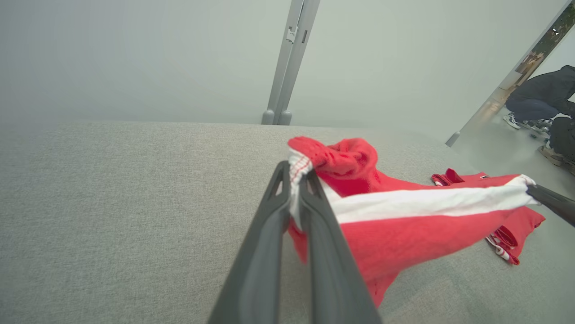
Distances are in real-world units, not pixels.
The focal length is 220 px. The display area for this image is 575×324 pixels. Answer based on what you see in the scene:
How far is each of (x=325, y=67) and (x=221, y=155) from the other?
52.1cm

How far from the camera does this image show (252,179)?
315mm

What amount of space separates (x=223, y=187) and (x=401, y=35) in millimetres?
765

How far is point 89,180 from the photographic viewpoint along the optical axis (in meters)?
0.250

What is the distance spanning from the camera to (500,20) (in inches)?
30.96

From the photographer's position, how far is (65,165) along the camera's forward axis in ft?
0.840

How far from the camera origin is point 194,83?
24.04 inches

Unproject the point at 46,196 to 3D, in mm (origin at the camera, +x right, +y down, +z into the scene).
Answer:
(-258, 45, 221)

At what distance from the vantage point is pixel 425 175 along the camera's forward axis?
0.456m

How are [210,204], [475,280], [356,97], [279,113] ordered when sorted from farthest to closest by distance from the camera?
[356,97] > [279,113] > [475,280] > [210,204]

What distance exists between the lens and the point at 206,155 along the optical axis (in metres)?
0.330

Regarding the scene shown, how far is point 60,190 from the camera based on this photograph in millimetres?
231

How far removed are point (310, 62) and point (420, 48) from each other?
1.396 ft

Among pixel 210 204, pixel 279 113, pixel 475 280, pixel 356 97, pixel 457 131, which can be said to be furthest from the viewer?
pixel 457 131

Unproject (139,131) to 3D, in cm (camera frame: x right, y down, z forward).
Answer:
(-23.3, -3.7, 34.2)

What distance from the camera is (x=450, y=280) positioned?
28.3cm

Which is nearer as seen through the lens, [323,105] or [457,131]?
[323,105]

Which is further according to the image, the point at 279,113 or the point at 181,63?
the point at 279,113

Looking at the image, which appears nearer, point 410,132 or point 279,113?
point 410,132

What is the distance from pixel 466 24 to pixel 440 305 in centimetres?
94.3

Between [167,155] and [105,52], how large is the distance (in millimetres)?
394

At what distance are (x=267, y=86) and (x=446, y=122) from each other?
100.2 cm

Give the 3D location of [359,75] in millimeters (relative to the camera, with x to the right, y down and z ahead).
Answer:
(254, -279, 769)
